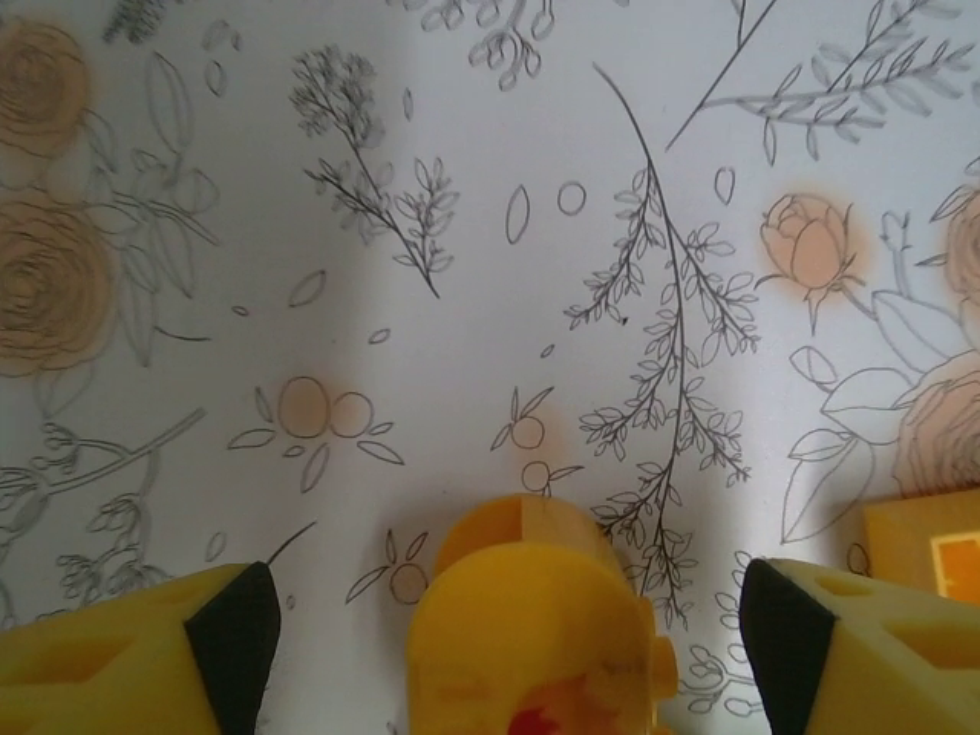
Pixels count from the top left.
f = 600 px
Scanning the image like a line of Arabic text, which would you come to first, the orange brick at [927, 541] or the round yellow lego at [529, 590]?
the orange brick
Which is nearer the right edge of the frame, the orange brick at [927, 541] or the round yellow lego at [529, 590]?
the orange brick
